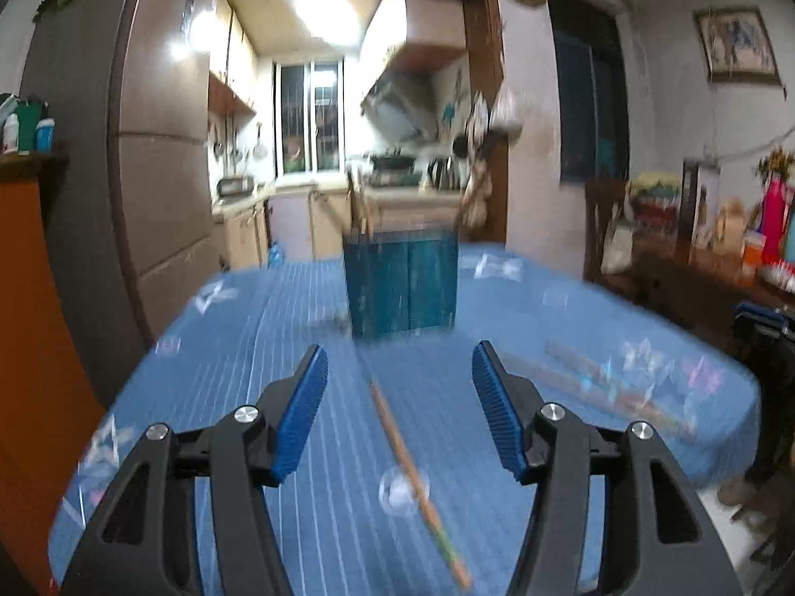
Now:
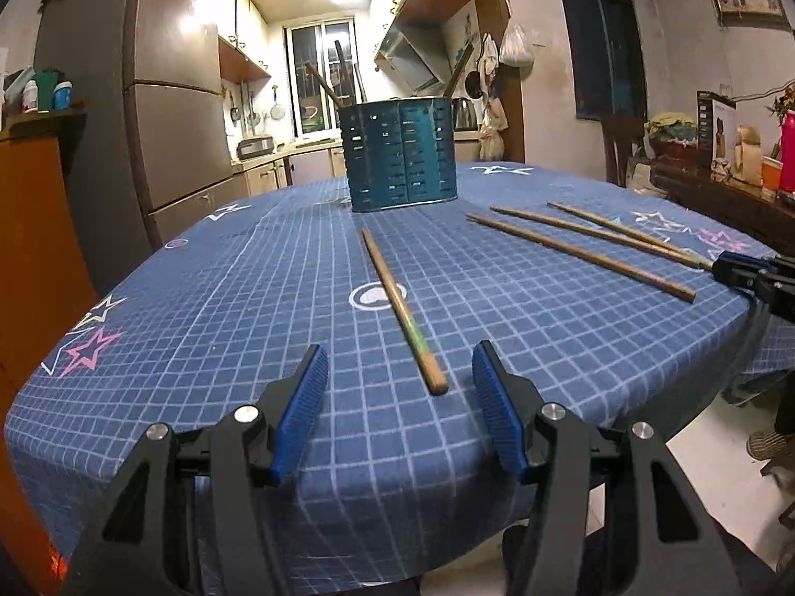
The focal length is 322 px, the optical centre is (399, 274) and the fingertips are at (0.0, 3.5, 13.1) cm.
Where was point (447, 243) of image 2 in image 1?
[456, 415]
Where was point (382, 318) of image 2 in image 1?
[414, 526]
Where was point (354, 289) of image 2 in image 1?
[380, 481]
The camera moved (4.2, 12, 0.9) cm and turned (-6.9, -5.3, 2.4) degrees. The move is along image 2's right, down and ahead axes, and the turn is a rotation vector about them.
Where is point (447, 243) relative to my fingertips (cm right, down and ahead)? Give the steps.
Same point in image 1: (456, 415)
Lens distortion: too large to triangulate
Estimated depth ≈ 27.2 cm
Right of the camera = (x - centre x) * depth / focal length = (447 - 399) * 27.2 / 322 = 4.1 cm
Down from the camera = (y - centre y) * depth / focal length = (243 - 274) * 27.2 / 322 = -2.6 cm
Offset = (right, down, depth) - fingertips = (4.1, -2.6, 27.2) - (0.0, 3.5, 13.1) = (4.1, -6.1, 14.1) cm
Between the fingers? no
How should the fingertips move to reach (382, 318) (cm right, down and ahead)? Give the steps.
Same point in image 1: (414, 526)
Lens distortion: too large to triangulate
Estimated depth ≈ 17.6 cm
Right of the camera = (x - centre x) * depth / focal length = (382 - 399) * 17.6 / 322 = -0.9 cm
Down from the camera = (y - centre y) * depth / focal length = (318 - 274) * 17.6 / 322 = 2.4 cm
Offset = (right, down, depth) - fingertips = (-0.9, 2.4, 17.6) - (0.0, 3.5, 13.1) = (-0.9, -1.1, 4.5) cm
Between the fingers? no
